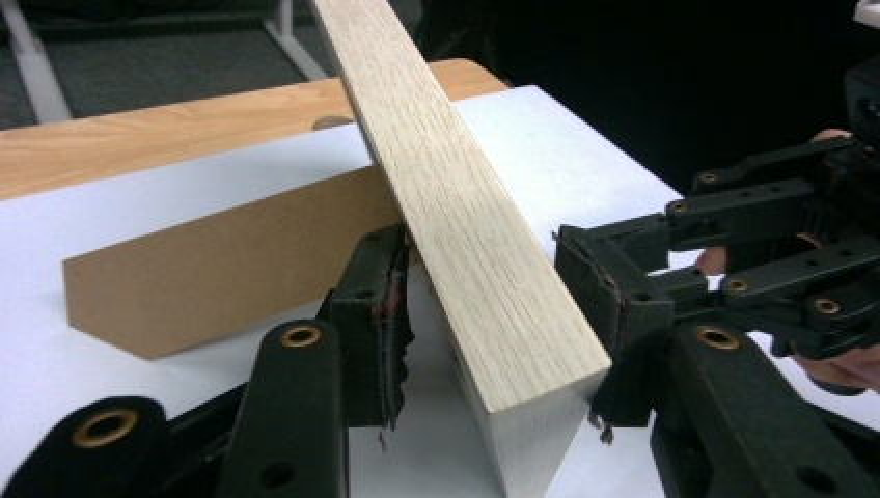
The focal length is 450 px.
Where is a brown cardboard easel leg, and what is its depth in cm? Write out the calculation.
Position in the image: (175, 287)
Edge pixels: (217, 215), (250, 322)
Apparent size = √((250 - 217)² + (322 - 215)²) = 112 px
True size ≈ 5.8 cm
Distance from the camera = focal length · true size / apparent size = 450 · 5.8 / 112 = 23.3 cm
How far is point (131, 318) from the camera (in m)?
0.230
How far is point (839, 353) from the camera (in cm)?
13.9
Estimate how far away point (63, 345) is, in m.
0.225
